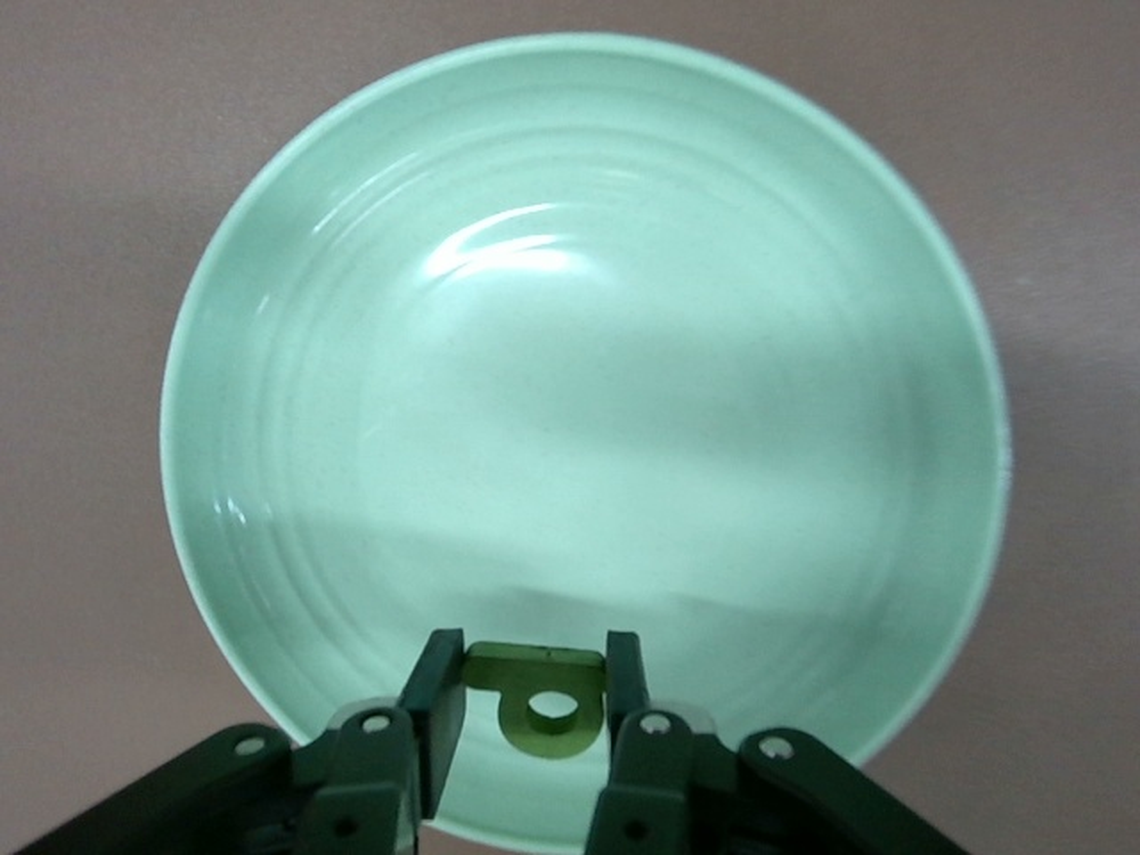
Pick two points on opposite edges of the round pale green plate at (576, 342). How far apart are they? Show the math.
Actual span ≈ 19.0 cm
Edges: (167, 375), (1002, 407)
Span in pixels = √((1002 − 167)² + (407 − 375)²) = 836 px
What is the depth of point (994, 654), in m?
0.190
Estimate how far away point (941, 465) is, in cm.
16.3
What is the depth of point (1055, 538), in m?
0.182
